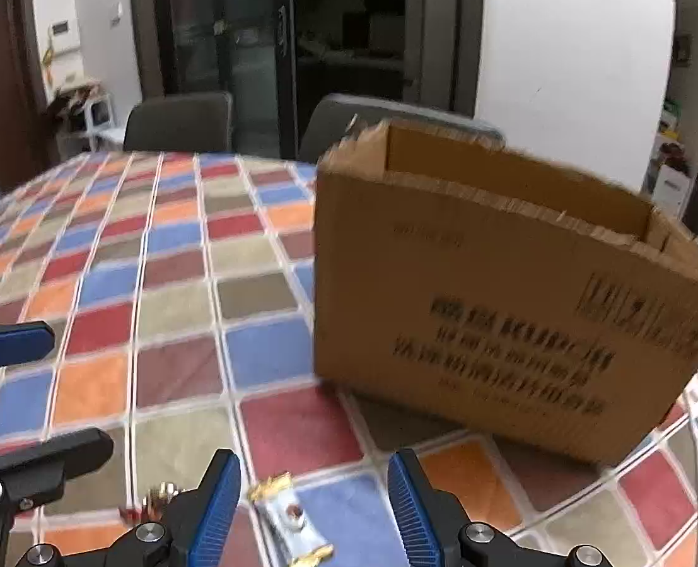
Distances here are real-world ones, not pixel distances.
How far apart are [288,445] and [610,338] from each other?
0.645 ft

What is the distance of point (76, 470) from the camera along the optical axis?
0.093 metres

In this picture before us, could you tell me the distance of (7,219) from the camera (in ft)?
1.863

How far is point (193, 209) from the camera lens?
50.5cm

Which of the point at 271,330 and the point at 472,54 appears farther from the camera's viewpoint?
the point at 472,54

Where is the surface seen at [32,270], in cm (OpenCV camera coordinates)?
(-41.7, -3.9, 39.4)

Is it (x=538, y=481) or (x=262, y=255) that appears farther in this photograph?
(x=262, y=255)

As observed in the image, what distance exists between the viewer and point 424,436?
0.768ft

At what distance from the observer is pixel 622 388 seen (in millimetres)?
171

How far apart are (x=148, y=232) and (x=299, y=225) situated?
19.8 centimetres

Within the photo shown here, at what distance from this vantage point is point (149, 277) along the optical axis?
37.0 cm

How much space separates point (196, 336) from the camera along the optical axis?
301 millimetres

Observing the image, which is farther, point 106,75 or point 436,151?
point 106,75

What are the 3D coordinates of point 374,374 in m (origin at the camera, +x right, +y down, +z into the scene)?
(0.016, 0.056, 0.237)

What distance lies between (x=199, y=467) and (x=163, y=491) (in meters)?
0.033

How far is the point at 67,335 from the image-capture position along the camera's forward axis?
0.296 m

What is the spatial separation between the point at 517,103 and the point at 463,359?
1.154 m
